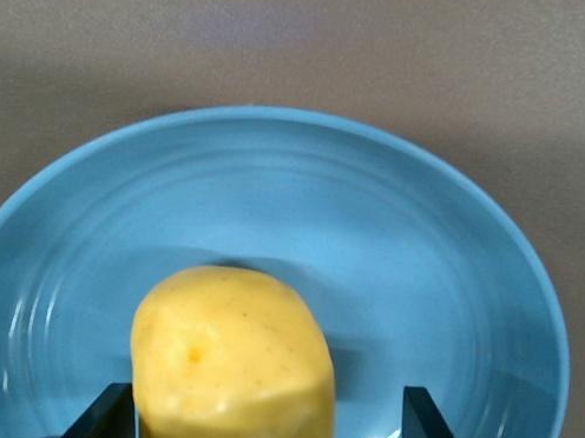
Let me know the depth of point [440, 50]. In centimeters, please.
13 centimeters
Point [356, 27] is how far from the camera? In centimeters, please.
13 centimeters
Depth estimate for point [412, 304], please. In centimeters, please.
15 centimeters
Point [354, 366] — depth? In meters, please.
0.16 meters
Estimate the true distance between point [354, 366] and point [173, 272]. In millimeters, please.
70 millimeters
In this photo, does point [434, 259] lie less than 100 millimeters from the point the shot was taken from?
no
